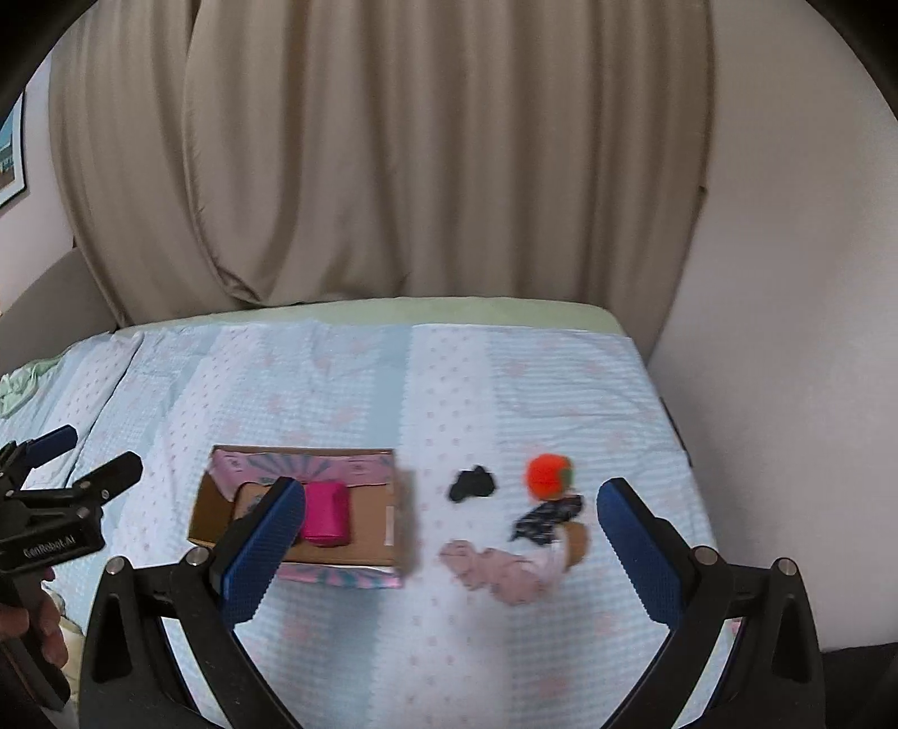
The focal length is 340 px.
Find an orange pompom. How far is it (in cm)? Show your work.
Position in the image: (548, 475)
Endpoints: (547, 501), (550, 453)
Apparent size = sqrt((550 - 547)^2 + (501 - 453)^2) = 48 px
True size ≈ 7.3 cm
Depth = focal length * true size / apparent size = 340 * 7.3 / 48 = 51.7 cm
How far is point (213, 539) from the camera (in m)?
0.390
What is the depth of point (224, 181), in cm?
61.3
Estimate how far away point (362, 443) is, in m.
0.594
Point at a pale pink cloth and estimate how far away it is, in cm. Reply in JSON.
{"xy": [500, 572], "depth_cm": 42.6}
